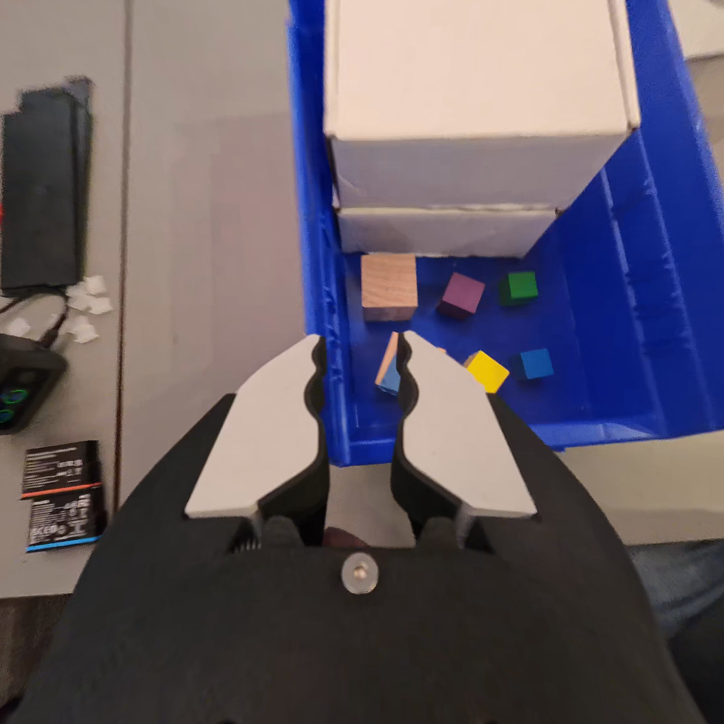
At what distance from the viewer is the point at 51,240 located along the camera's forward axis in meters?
0.28

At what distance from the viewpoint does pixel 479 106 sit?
0.15m

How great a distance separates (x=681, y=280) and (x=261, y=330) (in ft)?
0.92

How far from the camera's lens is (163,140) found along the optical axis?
11.22 inches

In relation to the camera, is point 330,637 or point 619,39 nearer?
point 330,637

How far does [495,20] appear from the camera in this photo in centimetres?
16.2

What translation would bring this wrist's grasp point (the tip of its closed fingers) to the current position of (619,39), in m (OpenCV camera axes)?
(0.133, -0.157, 0.015)

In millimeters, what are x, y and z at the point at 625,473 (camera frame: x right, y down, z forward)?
(202, 86, 232)

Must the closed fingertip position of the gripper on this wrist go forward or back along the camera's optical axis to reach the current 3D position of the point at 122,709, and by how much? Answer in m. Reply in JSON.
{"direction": "back", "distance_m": 0.106}

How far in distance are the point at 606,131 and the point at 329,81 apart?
144 millimetres

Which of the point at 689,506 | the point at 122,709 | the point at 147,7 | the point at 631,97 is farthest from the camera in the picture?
the point at 147,7

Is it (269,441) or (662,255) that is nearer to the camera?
(269,441)

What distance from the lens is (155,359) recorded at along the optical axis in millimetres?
257

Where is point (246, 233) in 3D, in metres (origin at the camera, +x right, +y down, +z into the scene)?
(-0.102, -0.114, 0.270)

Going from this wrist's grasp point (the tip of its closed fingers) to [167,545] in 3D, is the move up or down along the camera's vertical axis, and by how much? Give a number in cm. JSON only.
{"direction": "down", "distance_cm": 4.4}

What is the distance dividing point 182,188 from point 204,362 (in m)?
0.16

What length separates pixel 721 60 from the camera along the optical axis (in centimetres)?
27.8

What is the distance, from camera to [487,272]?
256 millimetres

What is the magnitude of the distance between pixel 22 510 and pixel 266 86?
0.43m

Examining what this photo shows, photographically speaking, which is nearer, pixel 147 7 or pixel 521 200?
pixel 521 200

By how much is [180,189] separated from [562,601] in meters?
0.36

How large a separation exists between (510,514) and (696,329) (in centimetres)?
19.5

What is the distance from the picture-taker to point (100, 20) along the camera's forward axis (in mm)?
316

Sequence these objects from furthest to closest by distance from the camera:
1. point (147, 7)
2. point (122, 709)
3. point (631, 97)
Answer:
point (147, 7), point (631, 97), point (122, 709)

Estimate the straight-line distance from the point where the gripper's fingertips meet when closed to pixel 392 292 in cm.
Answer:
8.7

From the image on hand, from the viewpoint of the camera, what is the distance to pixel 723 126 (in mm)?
269

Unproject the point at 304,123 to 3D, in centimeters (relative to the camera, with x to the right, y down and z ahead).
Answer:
(-3.2, -13.5, 17.1)
